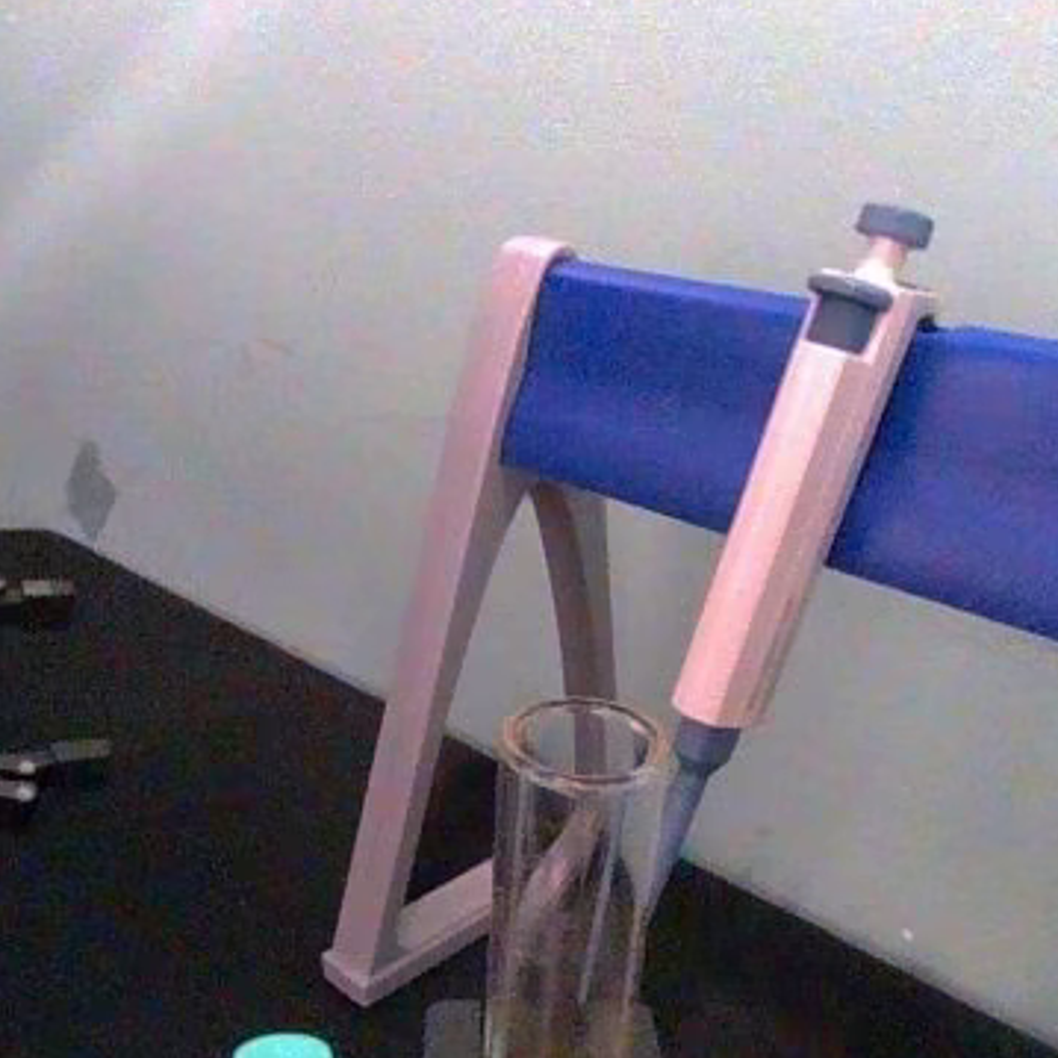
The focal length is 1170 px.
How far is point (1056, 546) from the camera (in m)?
0.273
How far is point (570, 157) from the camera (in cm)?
48.3
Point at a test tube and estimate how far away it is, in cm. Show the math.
Position in the image: (599, 867)
Edges: (490, 981), (635, 989)
Size in the image = √((635 − 490)² + (989 − 981)²) = 145 px
Physical size ≈ 1.5 cm
Depth = focal length × physical size / size in the image = 1170 × 1.5 / 145 = 12.1 cm
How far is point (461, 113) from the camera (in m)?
0.516
